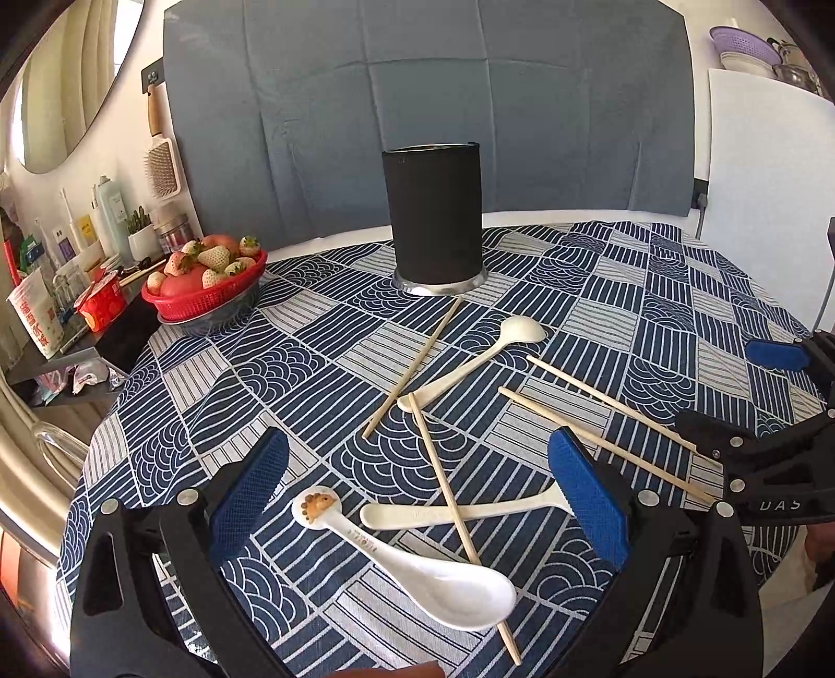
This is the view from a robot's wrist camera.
Can you tell whether the black utensil holder is broader than 20cm?
[1] No
[2] Yes
Answer: [1] No
Give me the depth of the white soup spoon.
[1] 24cm
[2] 13cm
Answer: [2] 13cm
How far from the camera would you say the crossing chopstick is?
[1] 33cm
[2] 7cm
[3] 69cm
[4] 15cm
Answer: [4] 15cm
What is the depth value of the patterned tablecloth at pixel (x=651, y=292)?
[1] 32cm
[2] 58cm
Answer: [1] 32cm
